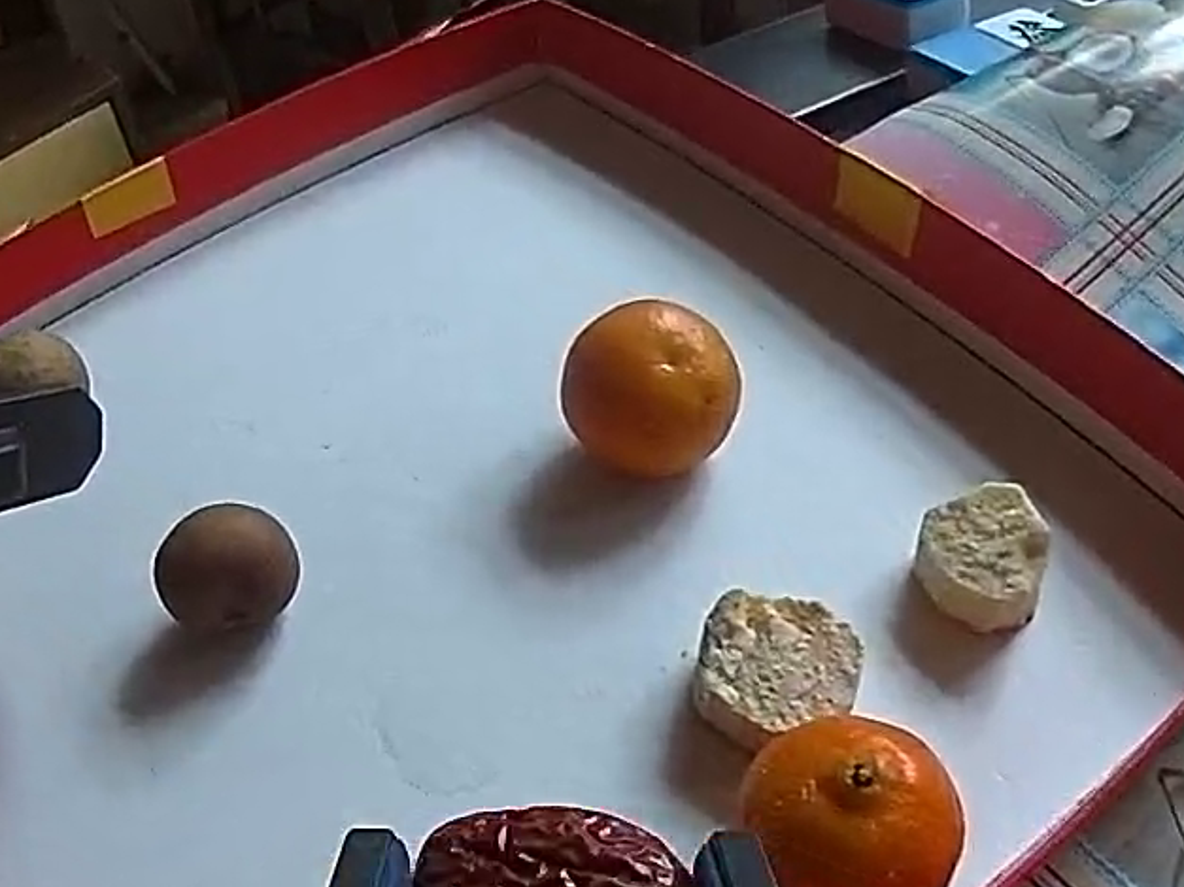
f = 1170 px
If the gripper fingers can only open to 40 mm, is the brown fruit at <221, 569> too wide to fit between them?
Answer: no
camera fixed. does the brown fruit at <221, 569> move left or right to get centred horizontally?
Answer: right
